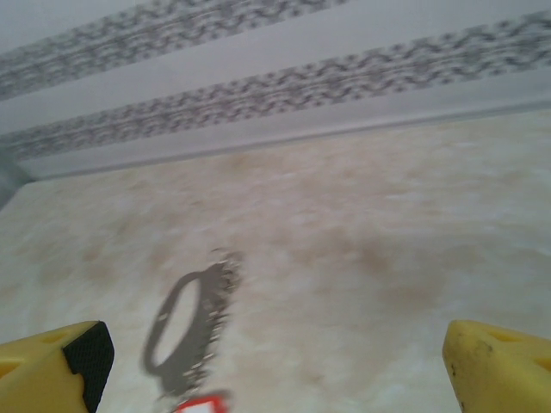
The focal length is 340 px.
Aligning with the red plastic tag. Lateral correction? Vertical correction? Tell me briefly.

52 millimetres to the left and 212 millimetres down, then it's aligned.

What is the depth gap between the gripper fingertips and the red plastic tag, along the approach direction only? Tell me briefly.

Around 128 millimetres forward.

